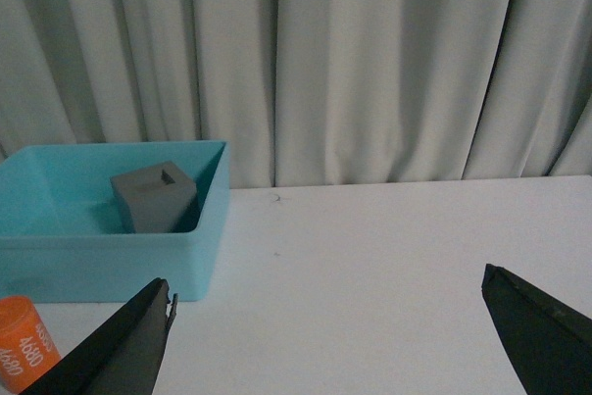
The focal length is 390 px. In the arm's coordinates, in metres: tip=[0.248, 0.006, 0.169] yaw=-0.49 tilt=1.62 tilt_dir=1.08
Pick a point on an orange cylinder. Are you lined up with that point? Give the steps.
Orange cylinder: pixel (9, 331)
Going straight down, the gripper lands: below the image
Error right in the image: about -0.236 m
Error up in the image: about 0.151 m
Image right, in the arm's axes = (cos(yaw), sin(yaw)) = (cos(-0.49), sin(-0.49)) = (0.882, -0.471)
Image up, in the arm's axes = (-sin(yaw), cos(yaw)) = (0.471, 0.882)
Move = error right * image right + error up * image up = -0.236 * (0.882, -0.471) + 0.151 * (0.471, 0.882) = (-0.137, 0.244) m
Target = tip + move = (0.248, 0.006) + (-0.137, 0.244) = (0.111, 0.250) m
Length of the move = sqrt((-0.137)^2 + 0.244^2) = 0.280 m
Lined up (within 0.02 m)? 0.280 >= 0.02, so no
